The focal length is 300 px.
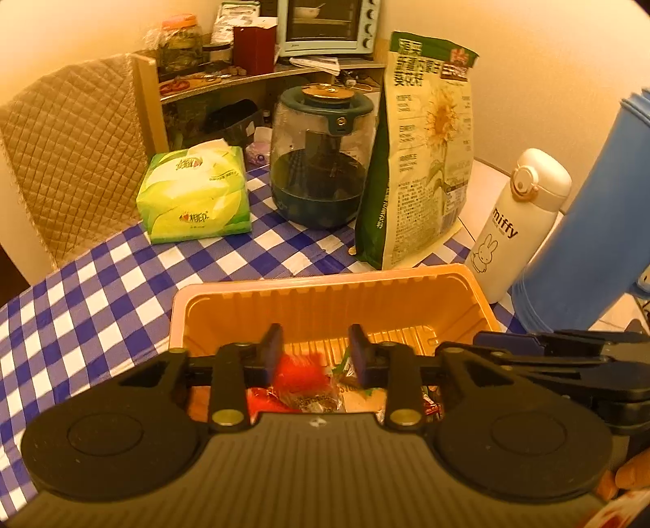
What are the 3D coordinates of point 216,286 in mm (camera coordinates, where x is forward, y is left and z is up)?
(238, 83, -24)

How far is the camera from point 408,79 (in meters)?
0.24

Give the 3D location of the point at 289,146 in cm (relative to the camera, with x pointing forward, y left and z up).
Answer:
(30.4, 3.0, 11.7)

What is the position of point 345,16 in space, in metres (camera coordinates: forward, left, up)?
(0.851, -0.101, 0.880)

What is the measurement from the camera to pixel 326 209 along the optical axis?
0.34 meters

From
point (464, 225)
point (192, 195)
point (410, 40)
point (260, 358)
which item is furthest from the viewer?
point (464, 225)

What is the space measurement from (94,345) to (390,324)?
310 millimetres

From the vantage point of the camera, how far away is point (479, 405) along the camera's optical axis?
5.8 centimetres

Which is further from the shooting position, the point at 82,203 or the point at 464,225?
the point at 82,203

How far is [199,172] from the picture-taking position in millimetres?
315

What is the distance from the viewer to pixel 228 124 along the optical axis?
995mm

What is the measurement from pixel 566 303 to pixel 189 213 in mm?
437

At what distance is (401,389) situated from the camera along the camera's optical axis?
0.234ft

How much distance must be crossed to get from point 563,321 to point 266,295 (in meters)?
0.33

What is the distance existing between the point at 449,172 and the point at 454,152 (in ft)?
0.09

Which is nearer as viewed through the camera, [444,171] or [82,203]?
[444,171]

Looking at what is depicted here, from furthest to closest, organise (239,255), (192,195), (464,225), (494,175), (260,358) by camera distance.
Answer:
(494,175), (464,225), (239,255), (192,195), (260,358)

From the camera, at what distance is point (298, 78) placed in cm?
90.6

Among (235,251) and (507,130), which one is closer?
(235,251)

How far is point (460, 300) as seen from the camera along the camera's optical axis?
0.26 m

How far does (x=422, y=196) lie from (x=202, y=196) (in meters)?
0.24

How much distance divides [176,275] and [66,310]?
0.508 ft

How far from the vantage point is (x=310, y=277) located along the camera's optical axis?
25.0cm
